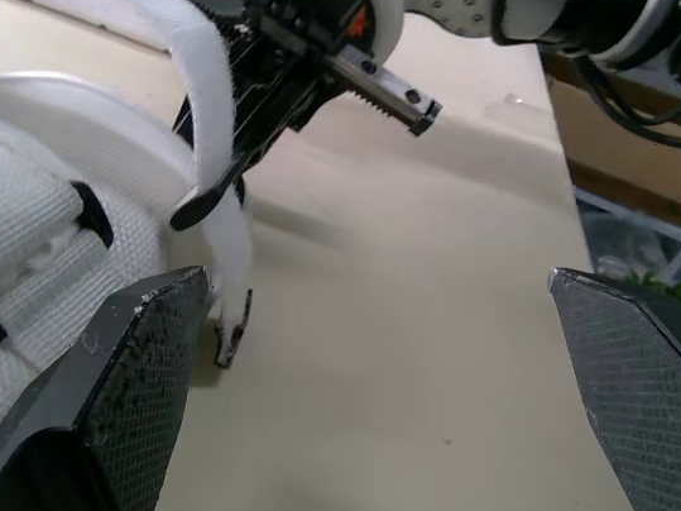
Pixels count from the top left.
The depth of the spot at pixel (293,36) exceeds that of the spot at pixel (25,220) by 8.6 centimeters.
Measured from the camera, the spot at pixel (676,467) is 6.5 centimeters away.
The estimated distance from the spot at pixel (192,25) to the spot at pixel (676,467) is 11.4 centimeters.
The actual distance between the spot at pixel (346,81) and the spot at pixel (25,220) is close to 12.6 centimeters.
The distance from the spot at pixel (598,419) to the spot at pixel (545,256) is 19.1 centimeters.
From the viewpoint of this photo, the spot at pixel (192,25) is 10.3 centimeters away.
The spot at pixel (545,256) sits 26.3 centimeters from the camera.
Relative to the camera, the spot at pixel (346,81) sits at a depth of 18.0 centimeters.
